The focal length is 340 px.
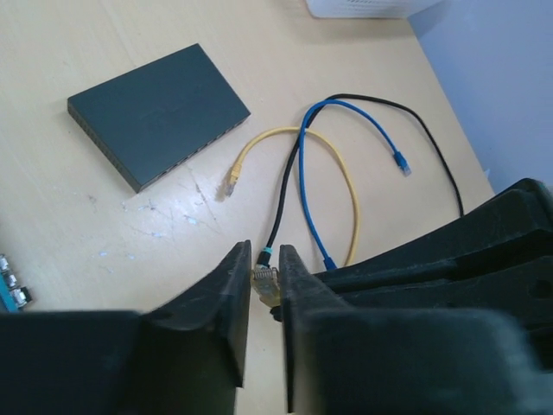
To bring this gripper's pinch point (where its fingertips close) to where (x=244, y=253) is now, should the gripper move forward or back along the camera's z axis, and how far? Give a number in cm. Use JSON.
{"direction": "back", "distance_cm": 2.0}

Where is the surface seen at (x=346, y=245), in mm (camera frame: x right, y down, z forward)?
(92, 44, 459)

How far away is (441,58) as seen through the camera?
714 millimetres

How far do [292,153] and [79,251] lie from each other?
0.872 feet

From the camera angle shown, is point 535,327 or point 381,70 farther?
point 381,70

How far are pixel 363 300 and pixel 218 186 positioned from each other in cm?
25.9

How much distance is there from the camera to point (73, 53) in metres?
0.330

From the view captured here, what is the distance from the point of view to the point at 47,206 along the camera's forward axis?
289 millimetres

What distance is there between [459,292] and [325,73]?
1.500ft

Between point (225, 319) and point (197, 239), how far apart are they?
0.941ft

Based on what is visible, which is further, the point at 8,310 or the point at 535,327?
the point at 8,310

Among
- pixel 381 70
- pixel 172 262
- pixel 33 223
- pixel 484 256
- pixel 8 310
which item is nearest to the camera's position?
pixel 484 256

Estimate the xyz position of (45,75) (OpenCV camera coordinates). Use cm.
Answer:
(-21.8, -12.8, 31.2)

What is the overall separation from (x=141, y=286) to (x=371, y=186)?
0.353 metres

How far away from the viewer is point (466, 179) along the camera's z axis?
2.184 feet

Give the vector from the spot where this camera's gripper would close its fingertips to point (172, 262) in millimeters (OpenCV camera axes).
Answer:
(-99, 33, 183)

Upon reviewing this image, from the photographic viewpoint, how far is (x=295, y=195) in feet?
1.421

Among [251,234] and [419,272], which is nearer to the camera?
[419,272]

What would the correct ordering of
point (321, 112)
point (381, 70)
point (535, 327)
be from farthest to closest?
point (381, 70) > point (321, 112) > point (535, 327)

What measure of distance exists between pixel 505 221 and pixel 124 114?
315 mm

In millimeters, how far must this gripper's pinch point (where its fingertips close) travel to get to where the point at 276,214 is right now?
252

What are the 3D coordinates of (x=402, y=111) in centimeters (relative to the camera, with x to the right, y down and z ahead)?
(22.2, -18.3, 60.7)

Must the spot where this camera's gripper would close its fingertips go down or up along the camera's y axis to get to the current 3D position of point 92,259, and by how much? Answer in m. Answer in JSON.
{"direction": "down", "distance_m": 0.026}

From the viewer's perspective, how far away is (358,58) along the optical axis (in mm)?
574

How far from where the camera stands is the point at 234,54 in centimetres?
43.6

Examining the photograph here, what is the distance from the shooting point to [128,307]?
303 millimetres

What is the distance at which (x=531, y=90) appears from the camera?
0.633m
